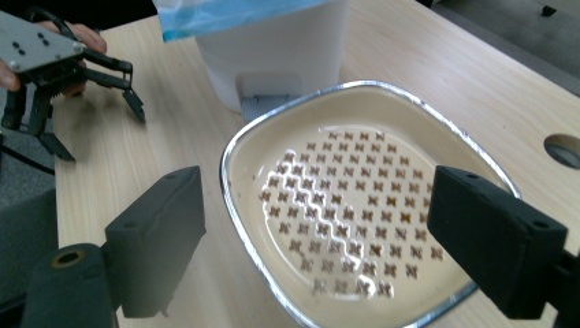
(1) distance from camera to the perforated insert at <349, 219>? Don't use digits.
Solution: eighteen centimetres
(2) Which is nearer in depth, the spot at <361, 41> or the spot at <245, 79>?
Solution: the spot at <245, 79>
(3) Depth order question: does the spot at <393, 164> come after the spot at <494, 178> going away from the camera?
Solution: yes
(4) Estimate, in the real 3D scene, the distance from the perforated insert at <349, 219> to the spot at <245, 79>. Don't use digits.
Solution: twenty-one centimetres
